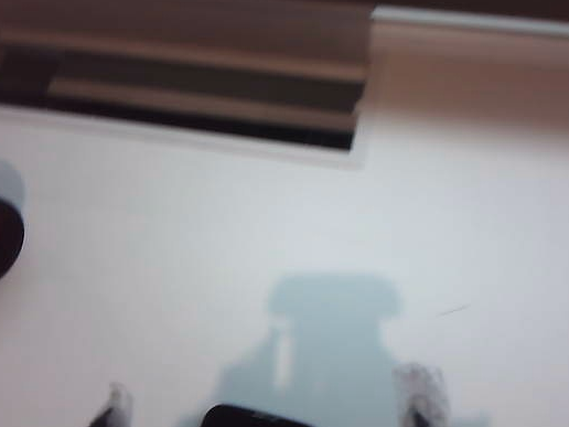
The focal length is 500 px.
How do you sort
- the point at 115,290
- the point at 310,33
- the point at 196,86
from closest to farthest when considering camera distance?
1. the point at 115,290
2. the point at 310,33
3. the point at 196,86

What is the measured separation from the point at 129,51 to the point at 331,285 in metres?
0.302

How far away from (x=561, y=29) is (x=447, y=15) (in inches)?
3.98

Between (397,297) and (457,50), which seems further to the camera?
(457,50)

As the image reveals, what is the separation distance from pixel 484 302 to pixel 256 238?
0.577 ft

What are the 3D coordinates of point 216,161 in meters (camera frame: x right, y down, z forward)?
(-0.057, -0.044, 0.427)

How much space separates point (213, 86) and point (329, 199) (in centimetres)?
15.7

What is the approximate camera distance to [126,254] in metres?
0.401

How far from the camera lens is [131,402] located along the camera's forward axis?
0.353 meters

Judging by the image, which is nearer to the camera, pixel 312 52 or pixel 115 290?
pixel 115 290

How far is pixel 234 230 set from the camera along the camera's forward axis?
399mm

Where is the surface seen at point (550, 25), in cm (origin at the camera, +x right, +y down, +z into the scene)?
(24.0, -16.9, 44.5)

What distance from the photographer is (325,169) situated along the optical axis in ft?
1.353

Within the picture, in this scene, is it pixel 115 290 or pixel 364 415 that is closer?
pixel 364 415

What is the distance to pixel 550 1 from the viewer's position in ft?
1.290

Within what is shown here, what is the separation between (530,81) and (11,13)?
1.603 feet

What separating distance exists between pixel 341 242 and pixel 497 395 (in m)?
0.151

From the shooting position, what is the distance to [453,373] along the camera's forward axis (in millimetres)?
335

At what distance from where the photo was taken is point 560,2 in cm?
39.2

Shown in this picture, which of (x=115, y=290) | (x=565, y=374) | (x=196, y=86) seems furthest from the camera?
(x=196, y=86)

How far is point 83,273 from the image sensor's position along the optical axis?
1.306ft

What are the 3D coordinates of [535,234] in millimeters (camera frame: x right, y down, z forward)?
(188, 16, 369)

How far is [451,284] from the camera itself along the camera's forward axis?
1.183 ft
